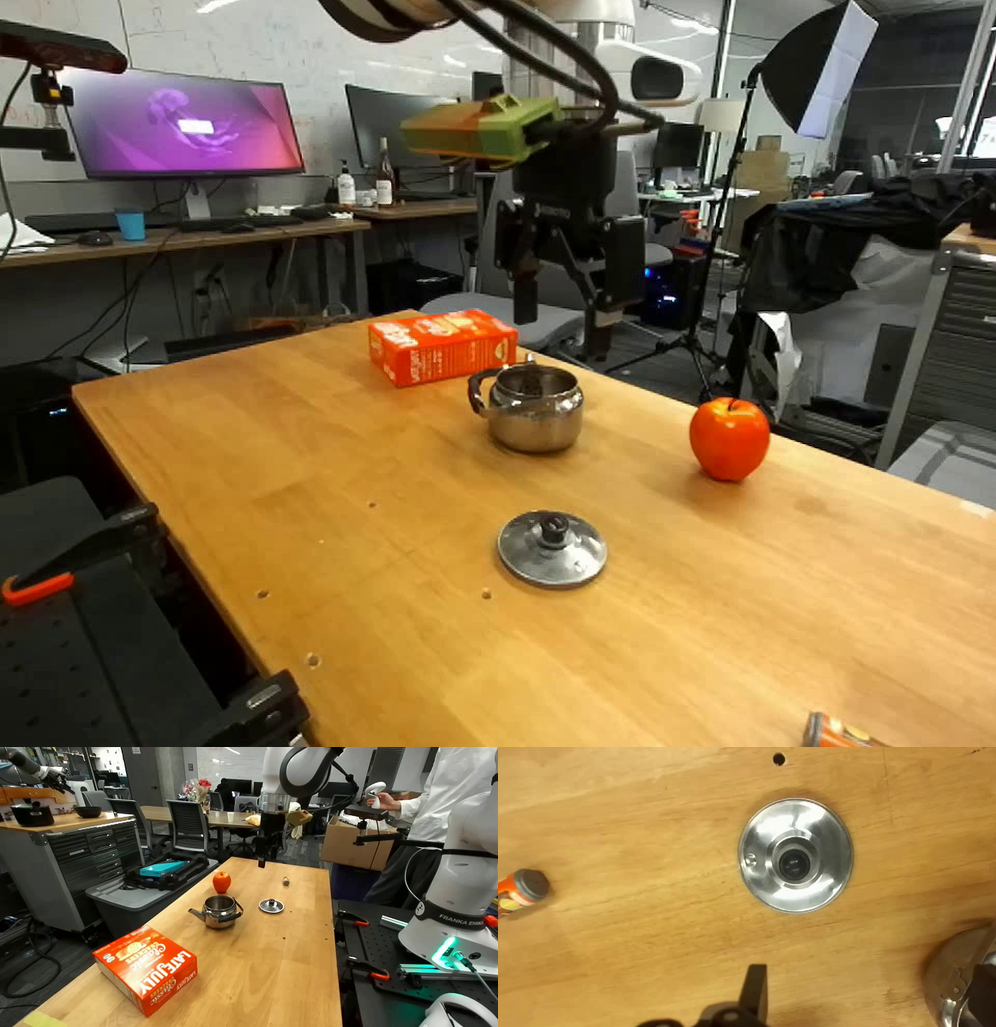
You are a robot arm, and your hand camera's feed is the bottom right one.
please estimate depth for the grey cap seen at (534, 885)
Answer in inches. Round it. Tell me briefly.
About 12 inches from the camera.

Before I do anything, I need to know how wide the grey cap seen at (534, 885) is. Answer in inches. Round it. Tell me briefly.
Something like 1 inch.

